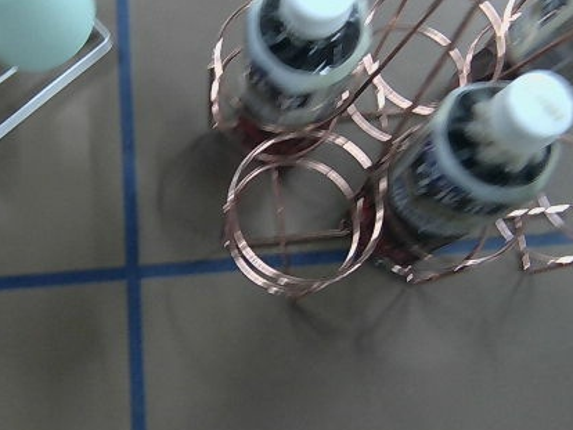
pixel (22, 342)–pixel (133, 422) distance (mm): 94
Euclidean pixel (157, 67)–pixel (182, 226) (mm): 126
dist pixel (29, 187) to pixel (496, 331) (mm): 352
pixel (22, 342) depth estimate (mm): 434
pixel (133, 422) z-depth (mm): 432
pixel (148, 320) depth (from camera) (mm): 447
